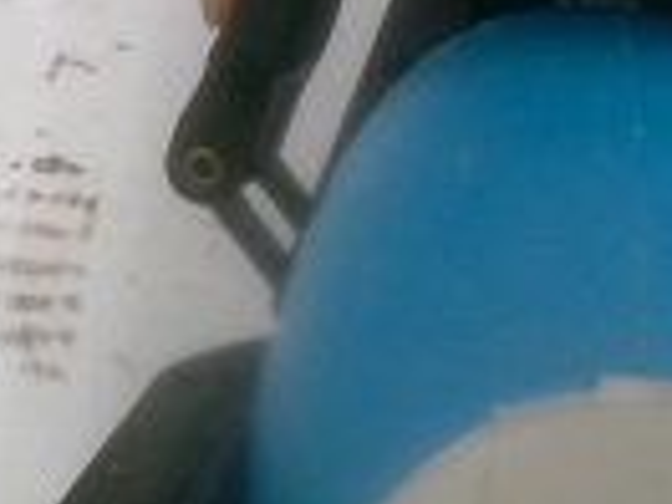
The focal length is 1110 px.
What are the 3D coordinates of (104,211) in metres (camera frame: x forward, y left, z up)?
(0.373, 0.074, 0.012)

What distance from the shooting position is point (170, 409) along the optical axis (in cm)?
9.1

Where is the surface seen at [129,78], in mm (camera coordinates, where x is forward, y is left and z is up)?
(375, 65, 55)

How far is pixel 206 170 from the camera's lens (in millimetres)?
146

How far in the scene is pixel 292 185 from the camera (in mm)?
151

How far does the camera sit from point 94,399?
36.7 cm

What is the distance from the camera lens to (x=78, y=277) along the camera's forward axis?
372 mm

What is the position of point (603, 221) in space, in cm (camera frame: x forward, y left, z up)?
(6.5, -1.6, 0.2)

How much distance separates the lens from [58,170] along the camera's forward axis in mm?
376

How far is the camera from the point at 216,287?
1.200 ft

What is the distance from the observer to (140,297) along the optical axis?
0.369 metres

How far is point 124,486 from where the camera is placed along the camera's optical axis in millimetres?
79
